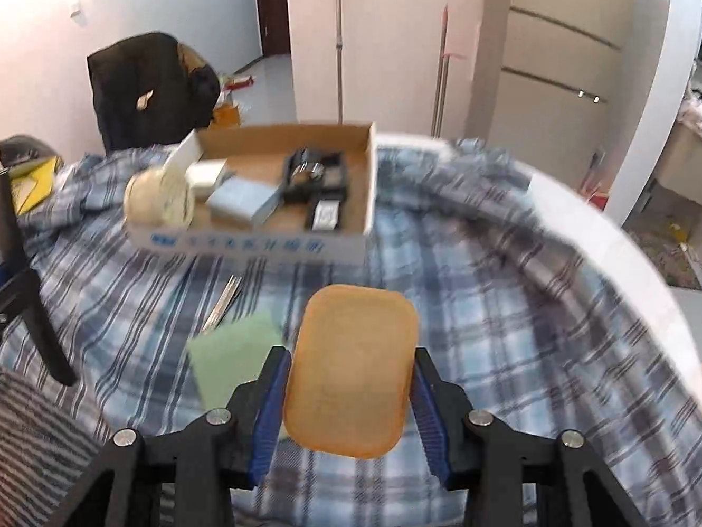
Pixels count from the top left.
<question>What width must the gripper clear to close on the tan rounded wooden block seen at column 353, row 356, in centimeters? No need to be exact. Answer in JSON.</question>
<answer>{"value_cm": 4}</answer>
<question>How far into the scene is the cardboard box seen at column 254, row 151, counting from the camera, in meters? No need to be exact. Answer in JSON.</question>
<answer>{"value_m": 0.39}</answer>
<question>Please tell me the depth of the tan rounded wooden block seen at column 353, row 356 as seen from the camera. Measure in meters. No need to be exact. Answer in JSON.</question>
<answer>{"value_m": 0.11}</answer>
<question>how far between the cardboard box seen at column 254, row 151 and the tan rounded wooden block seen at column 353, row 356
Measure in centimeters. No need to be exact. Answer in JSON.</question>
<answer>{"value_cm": 36}</answer>
